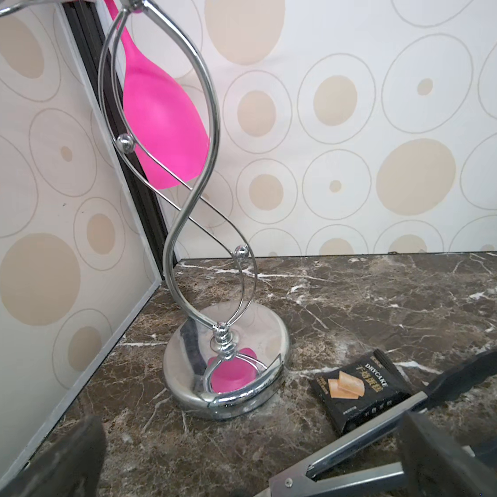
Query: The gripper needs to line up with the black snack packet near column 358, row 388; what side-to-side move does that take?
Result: 10 centimeters to the right
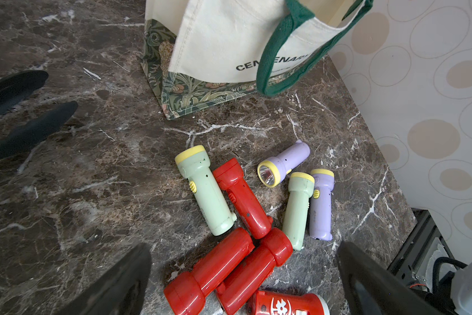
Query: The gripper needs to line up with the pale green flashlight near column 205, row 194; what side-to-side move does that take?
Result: 5 centimeters to the left
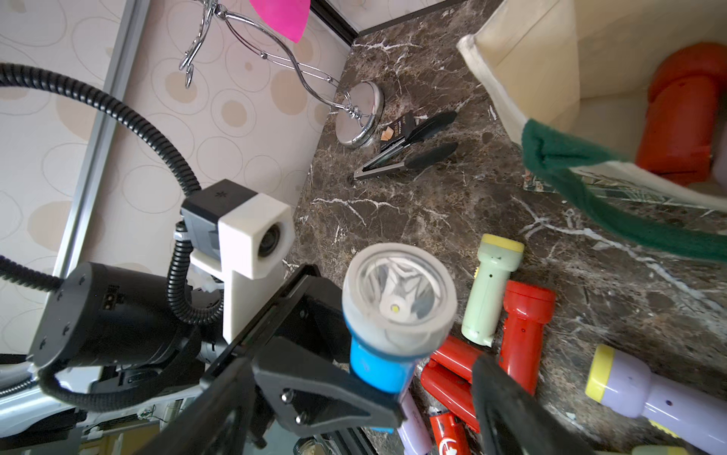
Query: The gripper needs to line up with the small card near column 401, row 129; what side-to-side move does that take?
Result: 7 centimeters to the right
